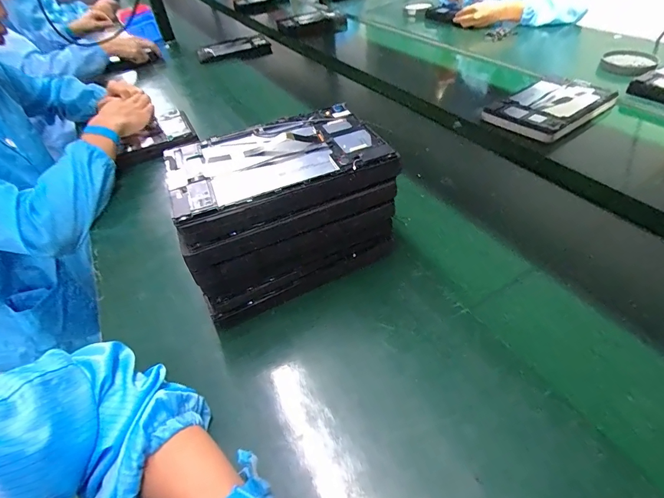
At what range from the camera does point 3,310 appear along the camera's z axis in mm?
792

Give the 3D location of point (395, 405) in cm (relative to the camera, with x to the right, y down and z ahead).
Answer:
(6.3, 15.3, 36.1)

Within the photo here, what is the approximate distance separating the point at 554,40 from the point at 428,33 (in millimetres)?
459

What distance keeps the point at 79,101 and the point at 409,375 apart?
1.21m

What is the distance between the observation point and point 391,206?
442 millimetres

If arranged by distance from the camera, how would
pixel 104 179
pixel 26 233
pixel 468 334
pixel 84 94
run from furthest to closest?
1. pixel 84 94
2. pixel 104 179
3. pixel 26 233
4. pixel 468 334

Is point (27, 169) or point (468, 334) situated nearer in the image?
point (468, 334)

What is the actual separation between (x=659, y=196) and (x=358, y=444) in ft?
3.84

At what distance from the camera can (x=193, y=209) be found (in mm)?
363

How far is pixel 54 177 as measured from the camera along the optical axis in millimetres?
743

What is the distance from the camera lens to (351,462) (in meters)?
0.33

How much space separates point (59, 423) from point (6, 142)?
79.6 centimetres

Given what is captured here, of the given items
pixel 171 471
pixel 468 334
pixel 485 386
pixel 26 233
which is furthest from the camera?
pixel 26 233

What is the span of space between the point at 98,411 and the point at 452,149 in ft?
2.50

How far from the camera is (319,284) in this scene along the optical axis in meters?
0.47

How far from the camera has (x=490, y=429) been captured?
0.33 metres

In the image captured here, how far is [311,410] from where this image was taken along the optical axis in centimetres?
36.4

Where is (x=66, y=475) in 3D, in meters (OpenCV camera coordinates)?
(-0.188, 0.160, 0.261)

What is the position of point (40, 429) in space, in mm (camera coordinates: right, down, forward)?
(-203, 126, 255)

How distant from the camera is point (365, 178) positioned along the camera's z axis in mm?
402

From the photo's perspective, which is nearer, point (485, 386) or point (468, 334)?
point (485, 386)

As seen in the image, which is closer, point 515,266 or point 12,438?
point 12,438

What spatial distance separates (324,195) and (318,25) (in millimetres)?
1715
